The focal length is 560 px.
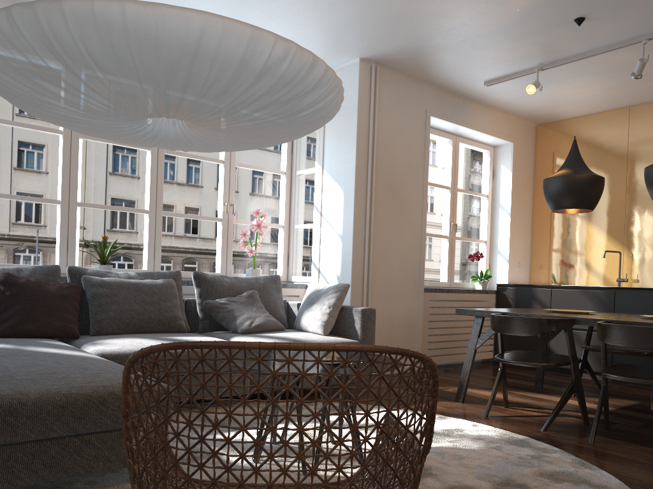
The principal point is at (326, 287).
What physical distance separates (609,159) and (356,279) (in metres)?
3.24

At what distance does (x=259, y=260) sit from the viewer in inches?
2121

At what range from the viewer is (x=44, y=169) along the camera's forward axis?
5220cm

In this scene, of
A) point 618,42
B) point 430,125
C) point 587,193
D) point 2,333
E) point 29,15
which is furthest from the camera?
point 430,125

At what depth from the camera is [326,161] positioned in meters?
5.21

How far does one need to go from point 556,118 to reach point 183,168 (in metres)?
50.0

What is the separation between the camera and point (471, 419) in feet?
11.7

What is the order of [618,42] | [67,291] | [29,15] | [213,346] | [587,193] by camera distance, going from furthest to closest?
[618,42], [587,193], [67,291], [29,15], [213,346]

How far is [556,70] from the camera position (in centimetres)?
500

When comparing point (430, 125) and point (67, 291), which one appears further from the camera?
point (430, 125)

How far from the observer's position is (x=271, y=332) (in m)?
4.20

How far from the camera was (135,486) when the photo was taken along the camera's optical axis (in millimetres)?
1204

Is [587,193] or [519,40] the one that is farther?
[519,40]

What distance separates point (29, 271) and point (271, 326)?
1.68 m

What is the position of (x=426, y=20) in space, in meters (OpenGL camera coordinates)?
(0.73, 1.96, -4.15)

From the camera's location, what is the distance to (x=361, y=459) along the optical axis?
2.60 meters

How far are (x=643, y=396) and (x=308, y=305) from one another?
280 centimetres

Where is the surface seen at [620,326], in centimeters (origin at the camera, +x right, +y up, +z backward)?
(154, -21, -296)

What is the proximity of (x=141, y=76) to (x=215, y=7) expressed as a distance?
2.61 m

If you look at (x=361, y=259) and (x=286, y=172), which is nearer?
(x=361, y=259)

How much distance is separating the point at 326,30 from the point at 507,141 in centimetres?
282

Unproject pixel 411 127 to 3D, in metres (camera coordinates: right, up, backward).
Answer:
(0.81, 1.51, -5.33)

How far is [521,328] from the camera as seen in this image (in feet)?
11.2
